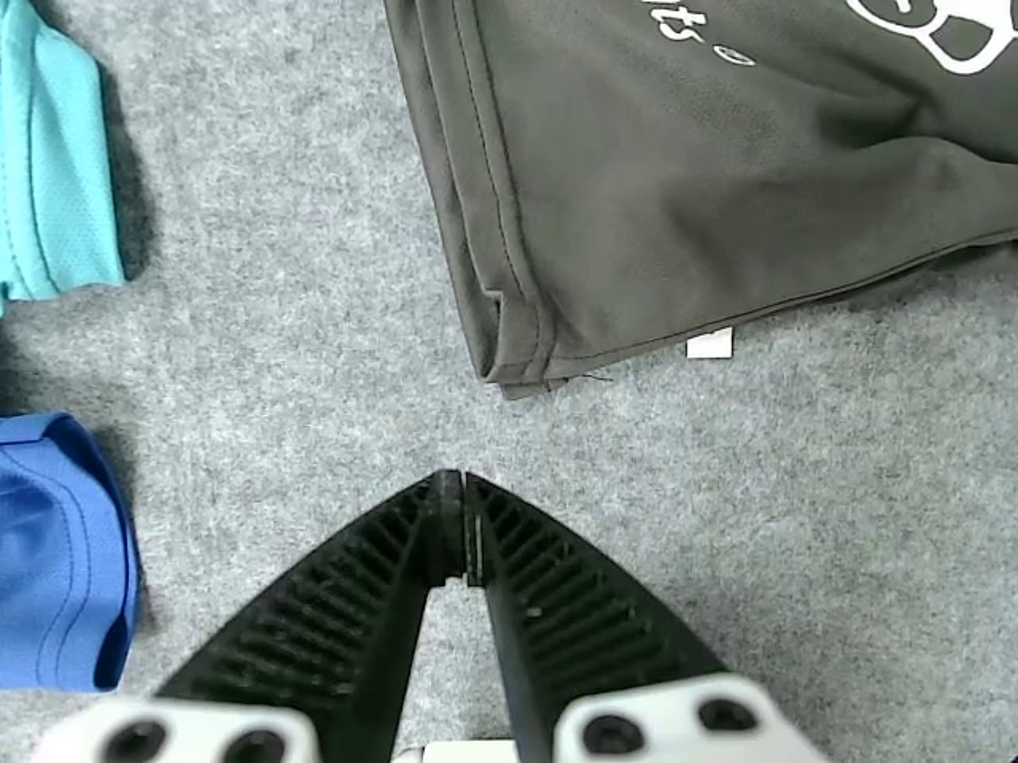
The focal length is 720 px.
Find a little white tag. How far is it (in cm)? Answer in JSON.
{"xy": [711, 340], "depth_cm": 22.4}
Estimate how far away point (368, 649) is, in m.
0.088
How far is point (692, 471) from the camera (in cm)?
23.0
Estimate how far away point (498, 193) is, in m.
0.218
